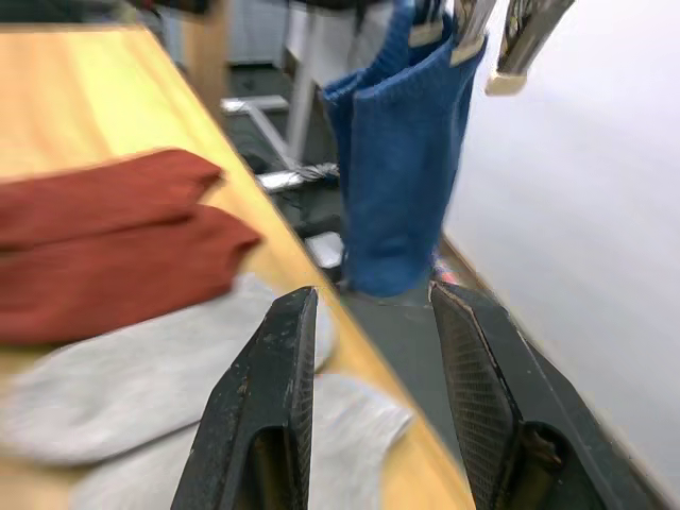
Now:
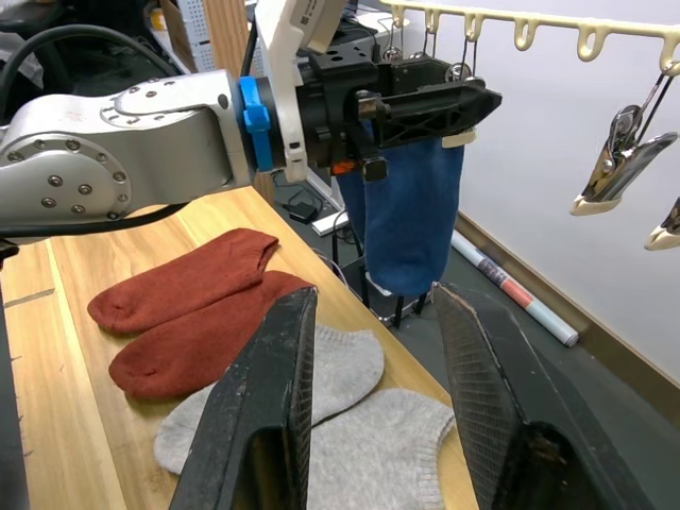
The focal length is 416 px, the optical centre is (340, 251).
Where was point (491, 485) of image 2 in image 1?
on the gripper
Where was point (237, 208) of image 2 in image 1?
[176, 122]
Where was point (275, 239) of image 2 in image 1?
[219, 170]
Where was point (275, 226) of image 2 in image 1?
[222, 156]
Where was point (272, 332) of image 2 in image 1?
on the gripper
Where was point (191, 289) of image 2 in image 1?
[99, 209]
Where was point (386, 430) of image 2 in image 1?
[323, 426]
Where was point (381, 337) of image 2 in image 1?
[333, 309]
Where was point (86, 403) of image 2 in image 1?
out of view
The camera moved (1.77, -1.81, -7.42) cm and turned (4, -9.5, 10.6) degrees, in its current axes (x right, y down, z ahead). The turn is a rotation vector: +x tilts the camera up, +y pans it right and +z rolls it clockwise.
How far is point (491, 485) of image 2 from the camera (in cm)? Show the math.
Same point in image 1: it moves with the camera, so can't triangulate
Depth ≈ 6.9 cm
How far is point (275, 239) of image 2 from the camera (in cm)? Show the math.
Same point in image 1: (219, 170)
Lens distortion: small
With the camera's turn undone = (219, 170) rotated by (-4, 9.5, -10.6) degrees = (282, 218)
Shift in y = 218 − 239 = -21 px
Pixels from centre = 218 − 251 = -33 px
Depth = (focal length × move down − pixels from centre × move ahead) ÷ shift = (416 × (-1.81) − (-33) × (-7.42)) ÷ (-21) = (-752.96 − 244.86) ÷ (-21) = -997.82 ÷ (-21) = 47.5 cm
